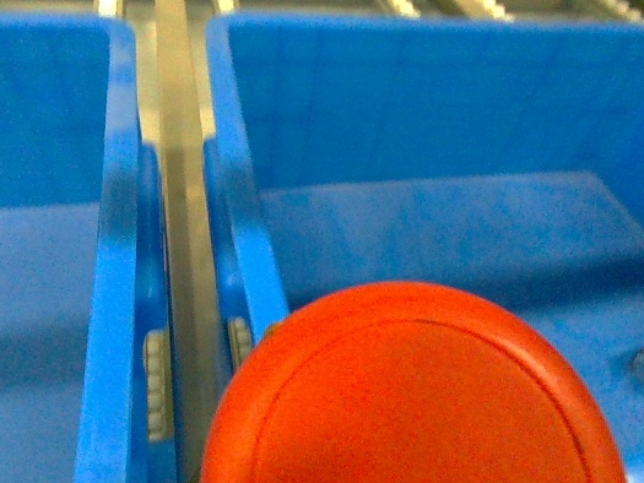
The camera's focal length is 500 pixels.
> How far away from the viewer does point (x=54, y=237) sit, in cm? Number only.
37.7
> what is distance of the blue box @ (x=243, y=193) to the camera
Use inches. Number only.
8.7
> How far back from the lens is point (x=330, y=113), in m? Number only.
0.395
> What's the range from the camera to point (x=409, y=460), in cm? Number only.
6.8
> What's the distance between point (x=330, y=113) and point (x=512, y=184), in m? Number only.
0.219
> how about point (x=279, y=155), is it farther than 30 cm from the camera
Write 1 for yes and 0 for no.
1
